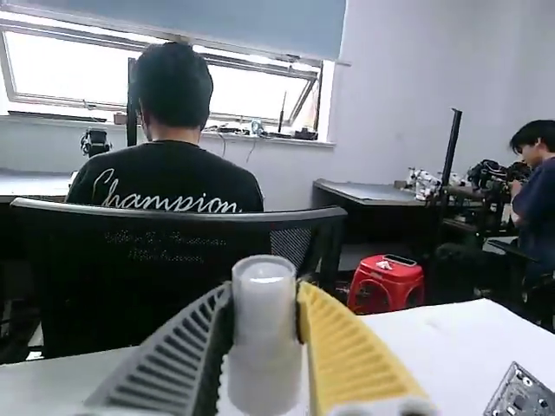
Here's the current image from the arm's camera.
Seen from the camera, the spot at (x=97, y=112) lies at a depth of 1.895 m.
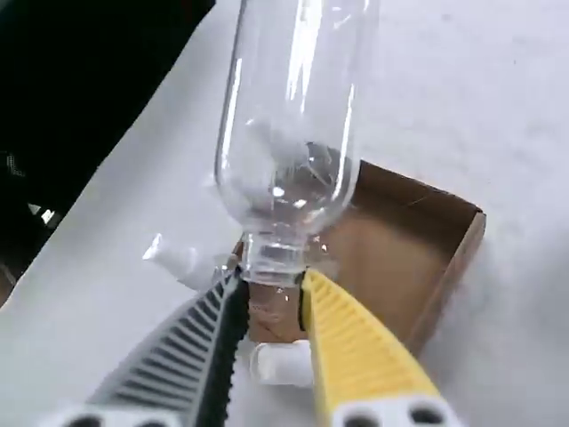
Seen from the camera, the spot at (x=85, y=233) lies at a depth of 0.477 m.
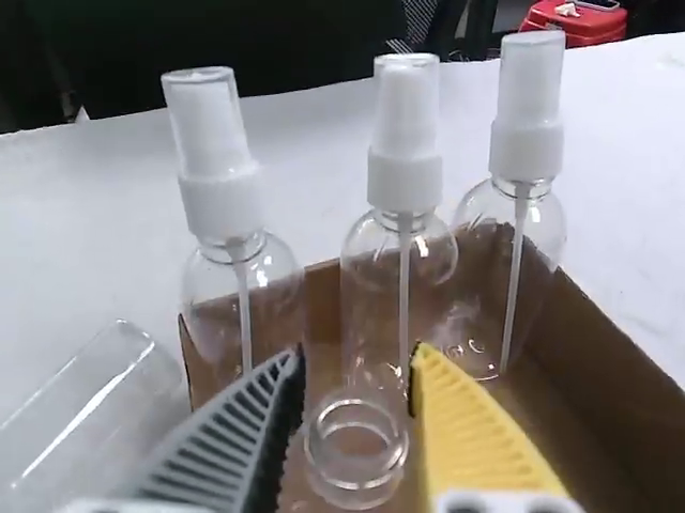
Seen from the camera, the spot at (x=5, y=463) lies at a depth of 0.194 m.
